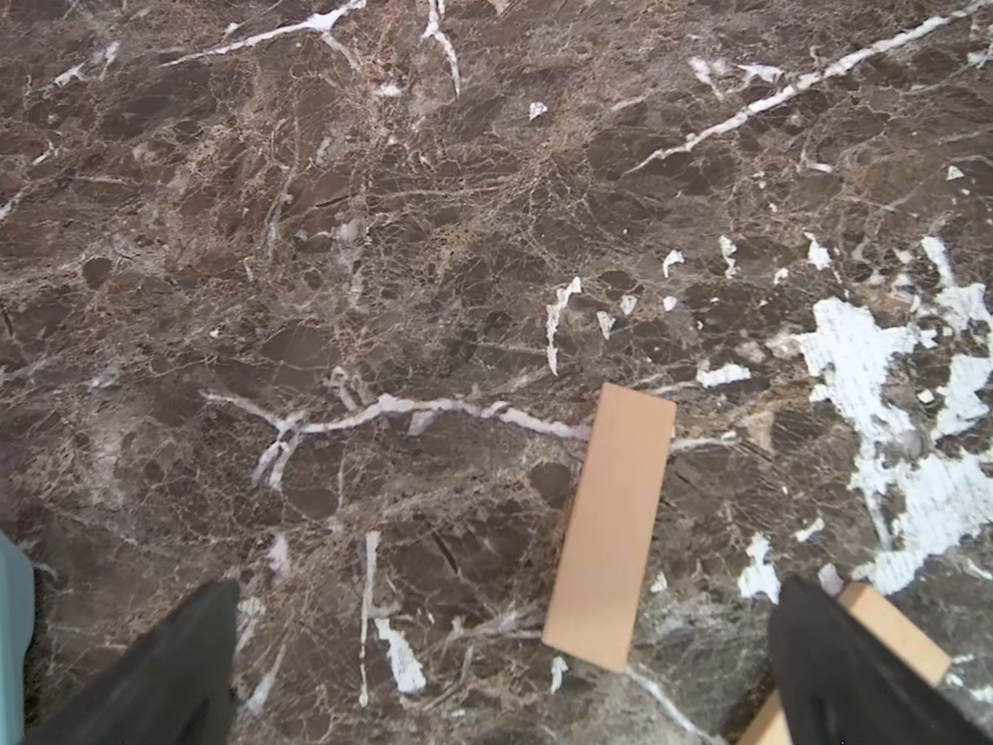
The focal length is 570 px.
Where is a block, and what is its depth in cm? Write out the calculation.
Position in the image: (598, 571)
Endpoints: (569, 518), (651, 536)
Apparent size = √((651 − 569)² + (536 − 518)²) = 84 px
Physical size ≈ 2.9 cm
Distance from the camera = focal length × physical size ÷ apparent size = 570 × 2.9 ÷ 84 = 19.7 cm
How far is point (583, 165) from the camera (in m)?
0.274
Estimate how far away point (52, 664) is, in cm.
22.5
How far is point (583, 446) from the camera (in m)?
0.230
